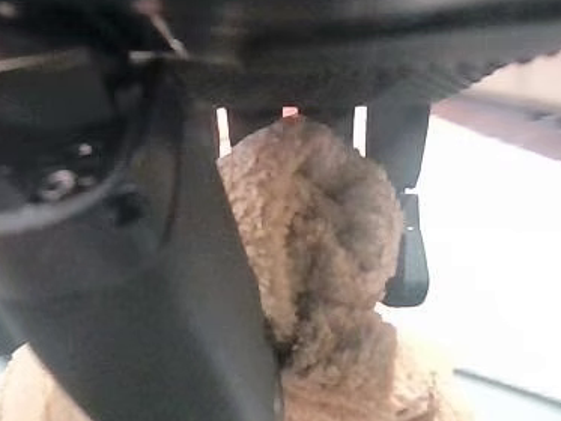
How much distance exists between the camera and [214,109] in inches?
2.78

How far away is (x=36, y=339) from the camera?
58 mm

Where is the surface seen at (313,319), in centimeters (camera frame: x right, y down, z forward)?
(0.6, 1.9, 7.8)

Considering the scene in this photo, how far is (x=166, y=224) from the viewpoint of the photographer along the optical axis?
2.12 inches

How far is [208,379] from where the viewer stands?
0.066 m

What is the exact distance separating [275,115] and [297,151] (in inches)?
0.44

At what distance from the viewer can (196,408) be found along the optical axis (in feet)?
0.225

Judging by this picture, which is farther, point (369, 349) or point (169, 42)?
point (369, 349)

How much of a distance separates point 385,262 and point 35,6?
6.2cm

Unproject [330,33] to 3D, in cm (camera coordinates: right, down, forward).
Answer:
(0.6, -2.0, 5.3)

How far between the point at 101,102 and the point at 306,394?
61mm

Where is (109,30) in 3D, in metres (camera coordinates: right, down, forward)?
(-0.019, -0.020, 0.052)

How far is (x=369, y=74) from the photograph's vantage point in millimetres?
64

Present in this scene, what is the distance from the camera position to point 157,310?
0.058 meters

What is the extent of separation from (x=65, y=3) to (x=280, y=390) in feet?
0.219

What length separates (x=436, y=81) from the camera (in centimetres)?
6.6

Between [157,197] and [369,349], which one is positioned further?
[369,349]

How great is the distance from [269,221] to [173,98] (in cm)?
2.7

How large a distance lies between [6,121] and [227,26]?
2.7cm

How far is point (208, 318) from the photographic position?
6.3 centimetres

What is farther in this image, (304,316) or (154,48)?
(304,316)
